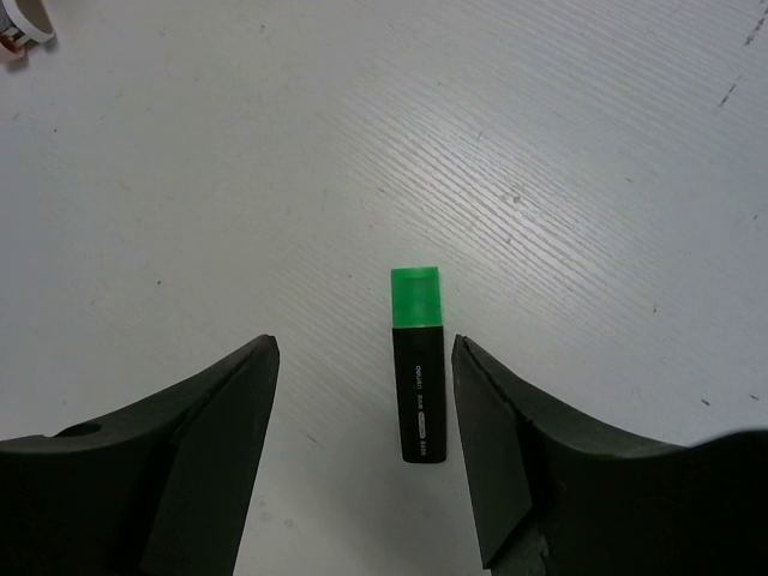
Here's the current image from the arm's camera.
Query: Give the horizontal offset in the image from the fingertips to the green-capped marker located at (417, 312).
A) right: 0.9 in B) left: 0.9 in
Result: A)
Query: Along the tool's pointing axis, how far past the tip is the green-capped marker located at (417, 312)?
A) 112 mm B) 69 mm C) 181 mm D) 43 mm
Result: B)
